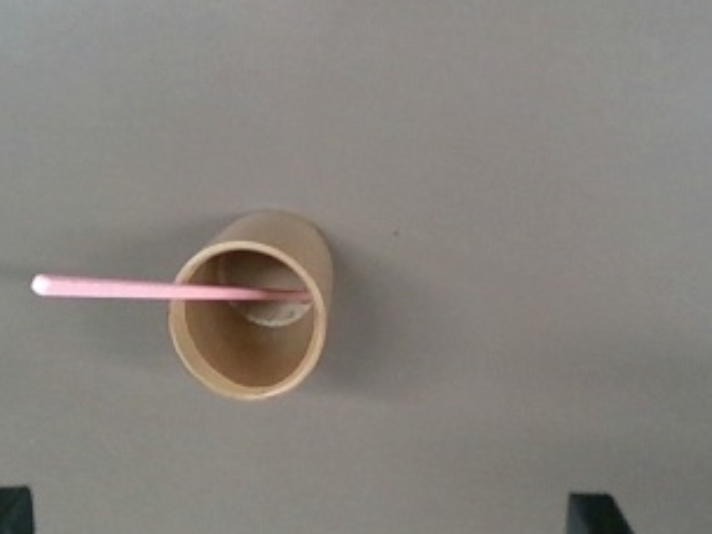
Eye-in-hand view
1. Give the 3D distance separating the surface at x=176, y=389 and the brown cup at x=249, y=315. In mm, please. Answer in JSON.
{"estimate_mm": 79}
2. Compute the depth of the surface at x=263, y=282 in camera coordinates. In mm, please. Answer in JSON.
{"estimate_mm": 569}
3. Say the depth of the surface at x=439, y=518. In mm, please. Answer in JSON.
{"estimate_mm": 616}
